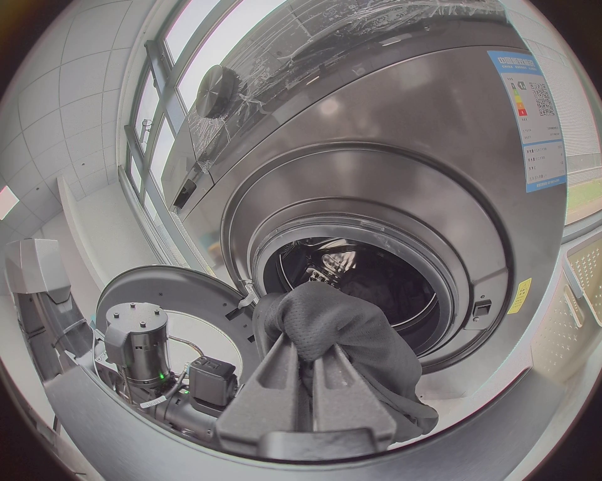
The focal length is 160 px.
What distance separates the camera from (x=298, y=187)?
0.515 ft

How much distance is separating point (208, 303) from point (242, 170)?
0.840ft

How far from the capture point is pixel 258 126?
0.130m

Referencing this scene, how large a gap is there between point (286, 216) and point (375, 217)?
0.318ft

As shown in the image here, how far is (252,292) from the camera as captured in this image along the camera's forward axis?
32.9cm

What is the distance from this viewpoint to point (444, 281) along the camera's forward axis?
0.132 m

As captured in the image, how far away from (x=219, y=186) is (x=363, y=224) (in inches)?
7.22

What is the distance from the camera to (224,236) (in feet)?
0.854

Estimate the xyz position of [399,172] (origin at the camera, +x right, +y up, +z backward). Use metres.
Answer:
(0.075, 0.052, -0.108)

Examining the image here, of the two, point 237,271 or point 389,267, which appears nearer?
point 237,271

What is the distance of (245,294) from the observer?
1.130 ft

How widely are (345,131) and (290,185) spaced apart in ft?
0.243

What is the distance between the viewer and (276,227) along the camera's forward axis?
20.2 cm

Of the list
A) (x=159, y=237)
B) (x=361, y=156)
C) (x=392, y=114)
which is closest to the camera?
(x=392, y=114)

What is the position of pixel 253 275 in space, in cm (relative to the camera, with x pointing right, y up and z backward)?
(-8.6, -6.3, -28.3)

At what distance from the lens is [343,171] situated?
129mm

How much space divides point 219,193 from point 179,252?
307.2cm

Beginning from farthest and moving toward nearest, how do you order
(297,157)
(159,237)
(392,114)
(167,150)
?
(159,237), (167,150), (297,157), (392,114)

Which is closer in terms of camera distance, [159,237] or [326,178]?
[326,178]

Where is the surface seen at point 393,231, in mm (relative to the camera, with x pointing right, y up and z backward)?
(84, 8, -136)

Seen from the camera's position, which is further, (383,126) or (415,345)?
(415,345)

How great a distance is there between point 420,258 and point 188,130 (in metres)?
0.327

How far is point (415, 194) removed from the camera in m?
0.111
